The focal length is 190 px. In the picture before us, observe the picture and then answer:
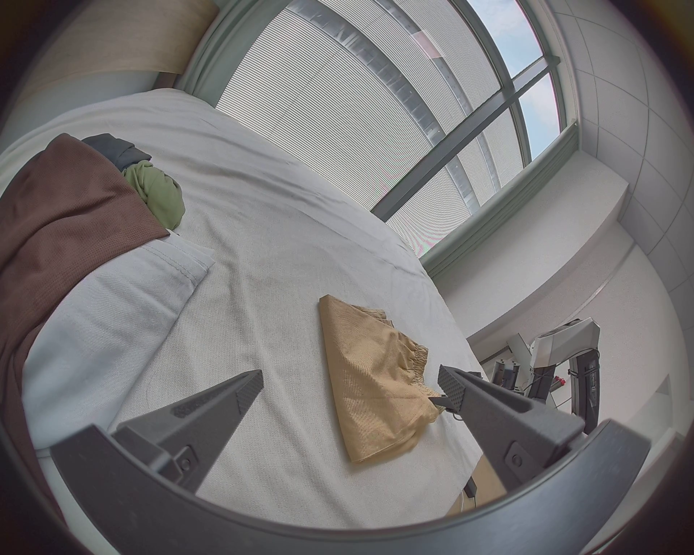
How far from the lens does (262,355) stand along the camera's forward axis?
20.6 centimetres

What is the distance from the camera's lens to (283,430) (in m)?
0.163

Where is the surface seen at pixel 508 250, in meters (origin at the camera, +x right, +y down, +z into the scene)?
(1.705, -0.293, 1.589)

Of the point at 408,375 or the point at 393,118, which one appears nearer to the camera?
the point at 408,375

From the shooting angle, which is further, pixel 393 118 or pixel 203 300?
pixel 393 118

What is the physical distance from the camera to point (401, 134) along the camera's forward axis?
1.089 meters

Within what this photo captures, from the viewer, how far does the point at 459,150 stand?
1113 millimetres

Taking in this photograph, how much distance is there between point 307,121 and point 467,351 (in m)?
1.582

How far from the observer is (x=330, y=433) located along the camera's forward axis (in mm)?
193

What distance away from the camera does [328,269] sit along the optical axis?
1.401 ft

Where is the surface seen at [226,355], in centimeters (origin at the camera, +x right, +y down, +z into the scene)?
(-13.4, 8.6, 17.7)

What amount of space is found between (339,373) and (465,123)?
1804 mm

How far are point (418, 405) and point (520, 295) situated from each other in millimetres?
1985

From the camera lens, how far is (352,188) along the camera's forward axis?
4.334ft

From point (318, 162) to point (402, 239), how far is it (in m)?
0.901

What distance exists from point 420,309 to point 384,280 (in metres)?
0.217

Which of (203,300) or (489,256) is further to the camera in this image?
(489,256)

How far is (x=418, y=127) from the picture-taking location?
3.489ft

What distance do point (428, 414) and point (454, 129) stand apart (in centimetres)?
177.6

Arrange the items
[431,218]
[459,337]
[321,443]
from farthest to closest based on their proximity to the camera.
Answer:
[431,218] → [459,337] → [321,443]

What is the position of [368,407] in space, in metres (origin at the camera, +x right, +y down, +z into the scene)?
(0.028, 0.173, 0.218)

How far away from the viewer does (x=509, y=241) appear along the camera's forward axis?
63.03 inches

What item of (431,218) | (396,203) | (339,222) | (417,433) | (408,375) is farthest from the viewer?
(431,218)
